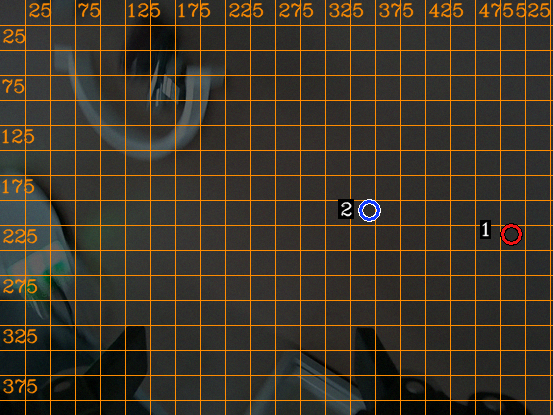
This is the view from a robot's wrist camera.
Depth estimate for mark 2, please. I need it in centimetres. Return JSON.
{"value_cm": 31.2}

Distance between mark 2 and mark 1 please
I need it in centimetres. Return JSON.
{"value_cm": 10.9}

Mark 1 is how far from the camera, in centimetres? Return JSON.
{"value_cm": 27.1}

